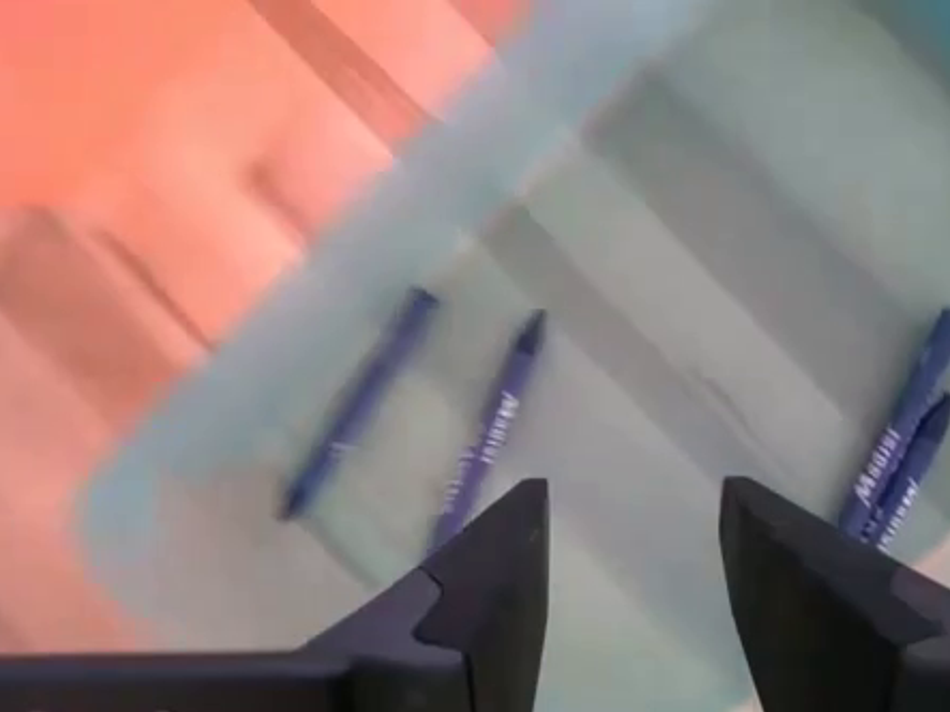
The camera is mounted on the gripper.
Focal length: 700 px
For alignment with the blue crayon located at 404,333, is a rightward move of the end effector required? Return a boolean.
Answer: false
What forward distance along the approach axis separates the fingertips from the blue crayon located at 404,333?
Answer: about 113 mm
